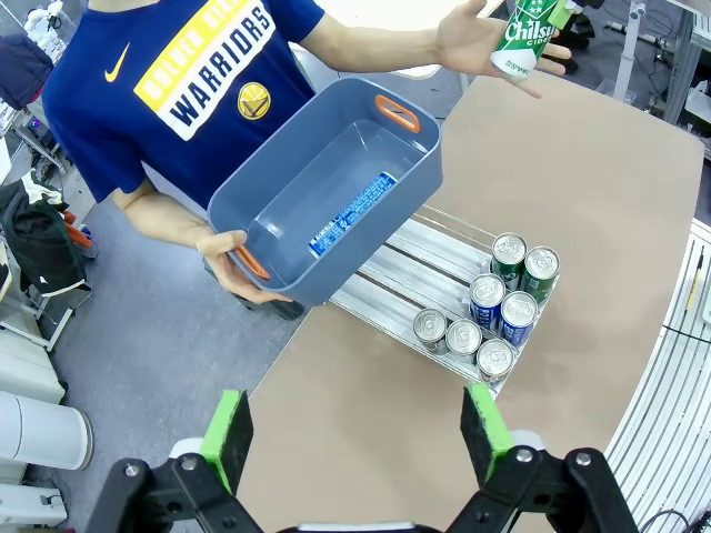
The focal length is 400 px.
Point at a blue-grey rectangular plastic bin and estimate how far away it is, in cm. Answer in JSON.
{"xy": [314, 199], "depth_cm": 58.7}
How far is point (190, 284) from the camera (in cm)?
204.7
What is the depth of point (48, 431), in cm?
149.3
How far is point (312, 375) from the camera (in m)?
0.722
